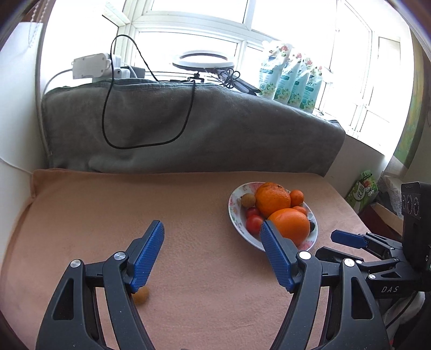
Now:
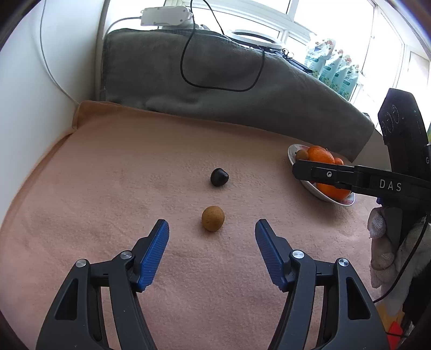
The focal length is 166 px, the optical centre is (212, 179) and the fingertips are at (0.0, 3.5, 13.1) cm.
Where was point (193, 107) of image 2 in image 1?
[128, 164]
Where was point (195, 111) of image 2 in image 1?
[130, 168]
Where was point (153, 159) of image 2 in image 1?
[92, 232]
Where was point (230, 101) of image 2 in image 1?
[161, 154]
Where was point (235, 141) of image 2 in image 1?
[173, 195]
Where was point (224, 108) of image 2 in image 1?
[157, 161]
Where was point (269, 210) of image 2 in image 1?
[199, 277]
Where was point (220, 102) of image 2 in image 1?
[152, 155]
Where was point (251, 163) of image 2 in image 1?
[186, 222]
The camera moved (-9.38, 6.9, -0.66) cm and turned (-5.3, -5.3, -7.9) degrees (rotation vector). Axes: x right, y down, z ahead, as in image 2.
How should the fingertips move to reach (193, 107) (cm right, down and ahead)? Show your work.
Match in image 1: (128, 164)
Lens distortion: too large to triangulate
Depth by eye ~ 31.9 cm
Right of the camera ~ -4.0 cm
Down from the camera ~ -14.9 cm
From the fingertips = (right, down, depth) - fingertips = (-4.0, -14.9, 31.9) - (0.0, 3.5, 13.1) = (-4.0, -18.4, 18.8) cm
Between the fingers? no
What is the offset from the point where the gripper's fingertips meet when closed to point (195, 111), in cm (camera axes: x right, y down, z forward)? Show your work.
Match in image 1: (130, 168)
Lens distortion: too large to triangulate
Depth by eye ~ 32.3 cm
Right of the camera ~ -3.6 cm
Down from the camera ~ -14.2 cm
From the fingertips = (right, down, depth) - fingertips = (-3.6, -14.2, 32.3) - (0.0, 3.5, 13.1) = (-3.6, -17.7, 19.2) cm
Between the fingers? no
